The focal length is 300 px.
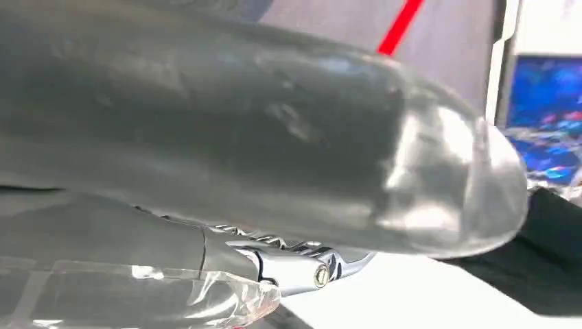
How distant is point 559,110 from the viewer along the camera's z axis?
12.365ft

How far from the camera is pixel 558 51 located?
10.956 feet

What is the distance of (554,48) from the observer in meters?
3.334

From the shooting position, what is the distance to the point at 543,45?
3.357m

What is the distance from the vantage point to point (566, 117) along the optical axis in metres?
3.779

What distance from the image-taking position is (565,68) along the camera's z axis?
3453mm
